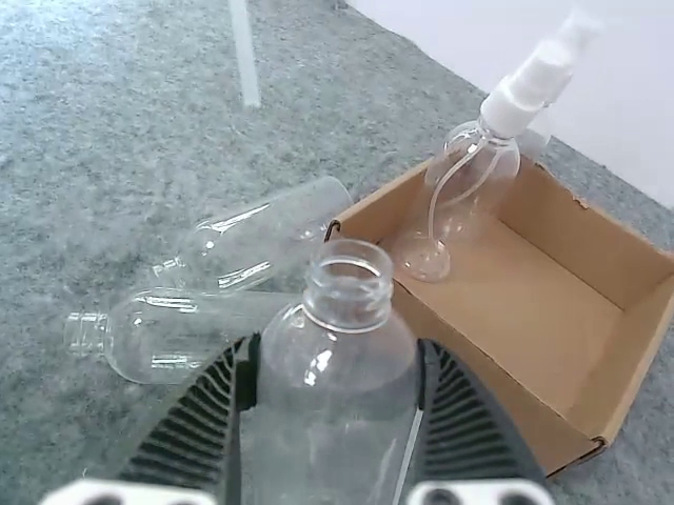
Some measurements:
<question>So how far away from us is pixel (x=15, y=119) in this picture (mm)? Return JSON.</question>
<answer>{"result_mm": 304}</answer>
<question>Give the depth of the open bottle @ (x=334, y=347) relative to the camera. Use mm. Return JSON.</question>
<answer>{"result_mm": 107}</answer>
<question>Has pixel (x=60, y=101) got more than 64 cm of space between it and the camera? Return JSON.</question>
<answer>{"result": false}</answer>
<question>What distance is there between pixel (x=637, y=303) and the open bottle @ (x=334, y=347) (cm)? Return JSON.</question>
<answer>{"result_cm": 27.5}</answer>
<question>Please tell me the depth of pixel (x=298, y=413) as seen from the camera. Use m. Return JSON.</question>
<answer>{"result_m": 0.111}</answer>
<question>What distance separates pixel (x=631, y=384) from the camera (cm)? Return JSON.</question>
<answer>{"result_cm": 21.3}</answer>
